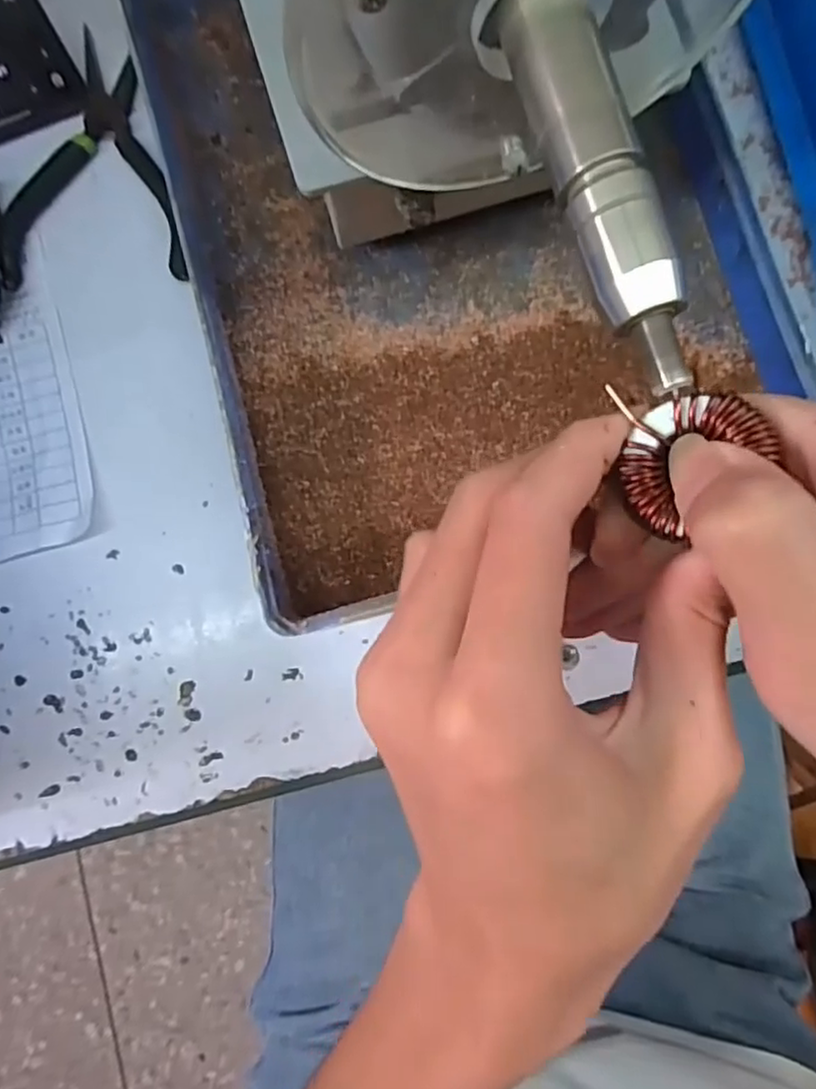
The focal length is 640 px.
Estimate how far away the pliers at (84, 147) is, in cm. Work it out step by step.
Edge pixels: (86, 27), (11, 291)
Actual size across the view ~ 12.3 cm
Size in pixels = sqrt((86 - 11)**2 + (291 - 27)**2) = 274 px
Depth = focal length * actual size / size in pixels = 640 * 12.3 / 274 = 28.7 cm
